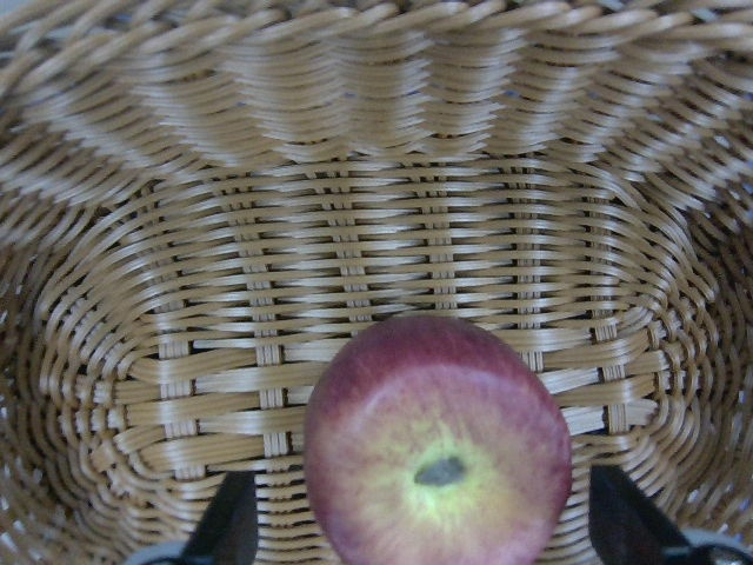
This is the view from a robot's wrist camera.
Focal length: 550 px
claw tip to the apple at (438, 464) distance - 3.5 cm
